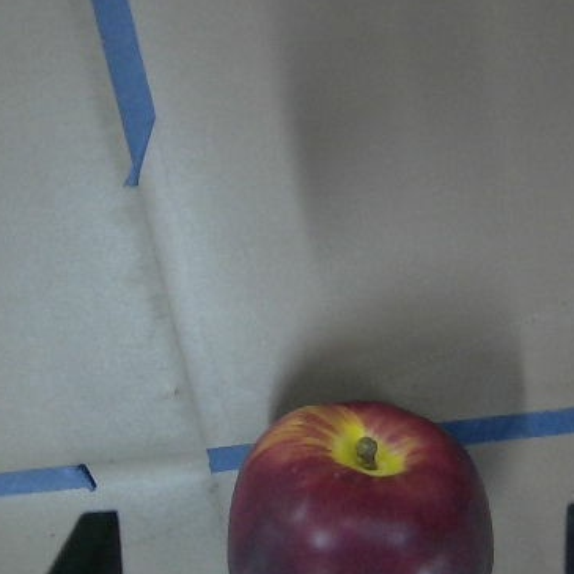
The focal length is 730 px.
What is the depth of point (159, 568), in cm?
26.9
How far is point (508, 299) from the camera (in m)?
0.219
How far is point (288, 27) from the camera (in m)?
0.194
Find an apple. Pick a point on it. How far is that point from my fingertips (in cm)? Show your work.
Where the fingertips would meet: pixel (338, 524), depth ≈ 16.0 cm
Apple: pixel (360, 519), depth ≈ 18.5 cm
Forward = object depth - fingertip depth = 18.5 - 16.0 = 2.5 cm
Right of the fingertips ≈ 0.7 cm
Down from the fingertips ≈ 0.8 cm
Total distance = √(forward² + right² + down²) = √(2.5² + 0.7² + 0.8²) = 2.7 cm
